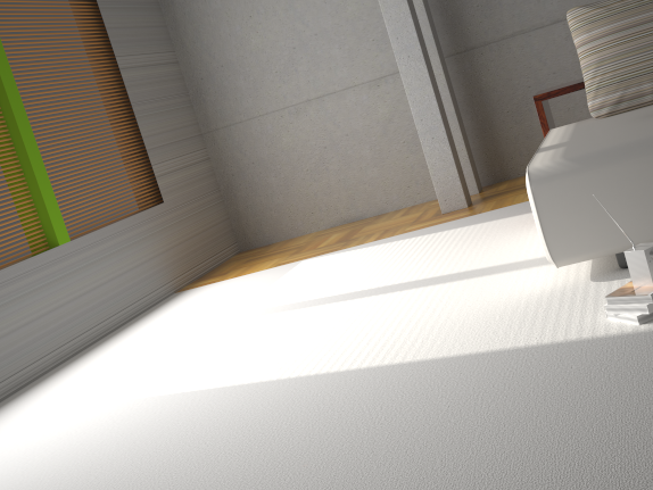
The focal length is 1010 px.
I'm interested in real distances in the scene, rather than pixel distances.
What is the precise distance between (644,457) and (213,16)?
682 centimetres

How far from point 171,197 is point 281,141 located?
3.83 feet

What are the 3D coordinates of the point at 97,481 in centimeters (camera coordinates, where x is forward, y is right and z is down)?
(354, -80, 83)

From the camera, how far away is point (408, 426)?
10.1ft

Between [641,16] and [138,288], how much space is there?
3.86m

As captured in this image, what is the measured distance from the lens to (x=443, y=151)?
23.8ft

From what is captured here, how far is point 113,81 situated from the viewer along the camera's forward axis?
800cm

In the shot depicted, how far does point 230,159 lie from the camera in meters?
8.74

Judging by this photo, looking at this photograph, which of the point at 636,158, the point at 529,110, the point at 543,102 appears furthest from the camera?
the point at 529,110

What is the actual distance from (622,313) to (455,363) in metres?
0.61

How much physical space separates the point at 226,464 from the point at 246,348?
5.42ft

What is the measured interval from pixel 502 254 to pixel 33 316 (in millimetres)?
2765

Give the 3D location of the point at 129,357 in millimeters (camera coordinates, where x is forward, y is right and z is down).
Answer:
(5633, -1099, 627)

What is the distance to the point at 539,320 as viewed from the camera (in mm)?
3798

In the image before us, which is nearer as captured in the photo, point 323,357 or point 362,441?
point 362,441

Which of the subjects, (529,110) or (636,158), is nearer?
(636,158)

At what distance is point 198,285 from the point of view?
25.0ft

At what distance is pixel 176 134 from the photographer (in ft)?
27.2

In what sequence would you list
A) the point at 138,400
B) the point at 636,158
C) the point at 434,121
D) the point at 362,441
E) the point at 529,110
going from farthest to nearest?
1. the point at 529,110
2. the point at 434,121
3. the point at 138,400
4. the point at 636,158
5. the point at 362,441

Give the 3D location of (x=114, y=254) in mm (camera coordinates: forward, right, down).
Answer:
(6957, -1461, 62)

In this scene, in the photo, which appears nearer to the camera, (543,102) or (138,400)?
(138,400)

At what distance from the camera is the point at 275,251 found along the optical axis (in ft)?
26.9

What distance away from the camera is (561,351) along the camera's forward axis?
11.0ft
